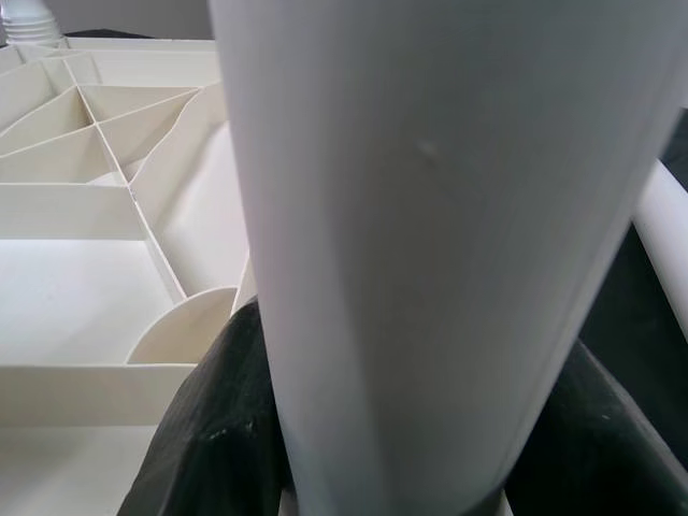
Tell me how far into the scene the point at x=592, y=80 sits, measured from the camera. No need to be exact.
Somewhere near 4 centimeters.

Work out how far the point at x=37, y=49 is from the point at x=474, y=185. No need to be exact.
Somewhere around 43 centimeters.

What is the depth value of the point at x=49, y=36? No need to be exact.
It's roughly 37 centimeters from the lens.

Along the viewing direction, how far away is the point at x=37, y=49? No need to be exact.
35 centimeters from the camera.

